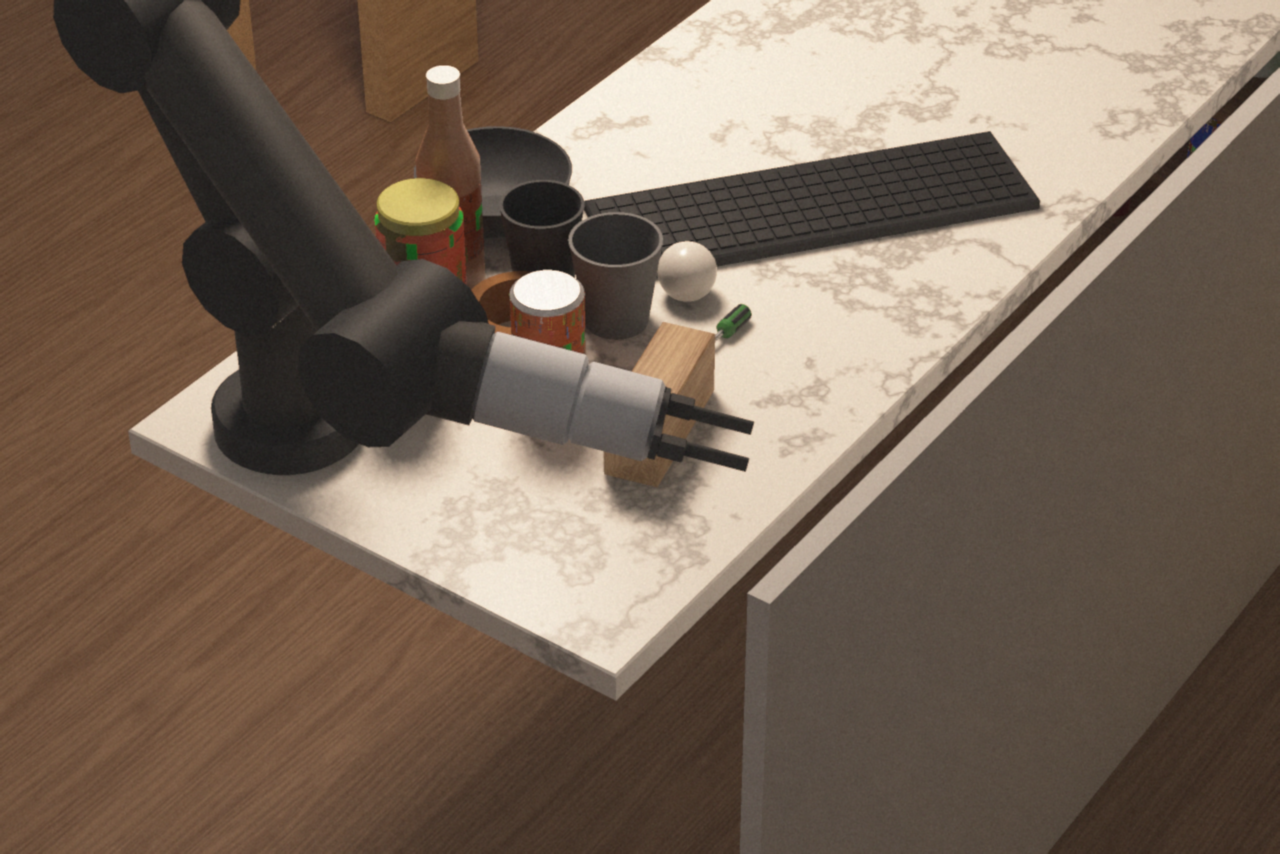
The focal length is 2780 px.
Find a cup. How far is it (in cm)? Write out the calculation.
Position in the image: (616, 271)
Edge pixels: (616, 212), (616, 339)
Size in the image = 339 - 212 = 127 px
Real size ≈ 11.9 cm
Distance = focal length × real size / size in the image = 2780 × 11.9 / 127 = 260.5 cm
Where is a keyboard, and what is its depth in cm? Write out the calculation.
Position in the image: (834, 199)
Edge pixels: (661, 231), (1018, 170)
Size in the image = √((1018 - 661)² + (231 - 170)²) = 362 px
Real size ≈ 37.2 cm
Distance = focal length × real size / size in the image = 2780 × 37.2 / 362 = 285.7 cm
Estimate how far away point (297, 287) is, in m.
2.174
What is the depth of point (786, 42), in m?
3.006
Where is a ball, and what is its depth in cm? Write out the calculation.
Position in the image: (687, 271)
Edge pixels: (657, 272), (716, 272)
Size in the image = 716 - 657 = 59 px
Real size ≈ 5.5 cm
Distance = focal length × real size / size in the image = 2780 × 5.5 / 59 = 259.2 cm
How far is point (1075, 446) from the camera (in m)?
2.509
